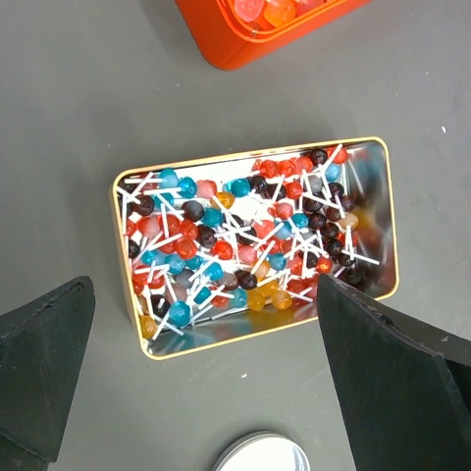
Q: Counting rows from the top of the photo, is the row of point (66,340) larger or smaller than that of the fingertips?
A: The row number is larger for point (66,340).
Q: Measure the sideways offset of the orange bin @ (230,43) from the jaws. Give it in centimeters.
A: Should be 1.5 cm to the right.
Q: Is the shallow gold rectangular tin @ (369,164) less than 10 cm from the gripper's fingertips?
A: nope
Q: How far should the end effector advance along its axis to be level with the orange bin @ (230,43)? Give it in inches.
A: Around 6.5 in forward.
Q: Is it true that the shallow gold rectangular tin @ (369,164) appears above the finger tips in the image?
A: Yep.
